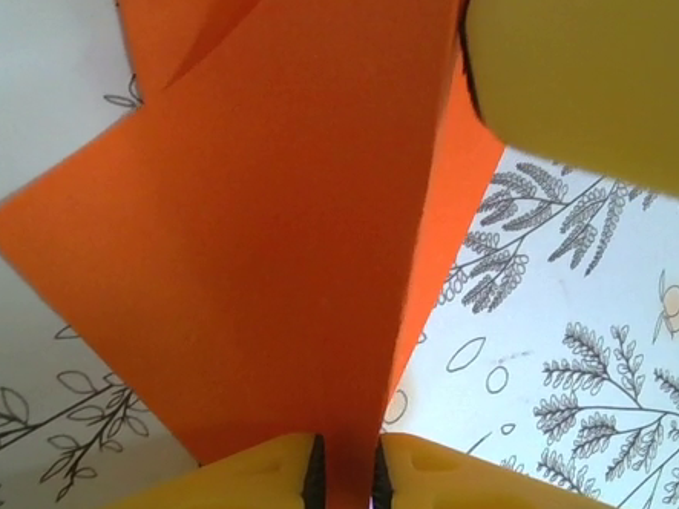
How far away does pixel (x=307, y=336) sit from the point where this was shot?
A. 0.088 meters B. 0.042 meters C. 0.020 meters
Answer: A
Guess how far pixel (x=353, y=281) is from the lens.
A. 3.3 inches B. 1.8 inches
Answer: A
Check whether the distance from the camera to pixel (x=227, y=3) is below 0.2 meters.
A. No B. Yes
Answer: B
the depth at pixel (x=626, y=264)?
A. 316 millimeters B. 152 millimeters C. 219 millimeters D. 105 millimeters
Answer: B
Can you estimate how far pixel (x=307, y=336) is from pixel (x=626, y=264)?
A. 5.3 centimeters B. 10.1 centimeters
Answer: B
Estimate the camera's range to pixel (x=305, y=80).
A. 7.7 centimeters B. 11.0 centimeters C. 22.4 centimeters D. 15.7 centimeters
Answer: A
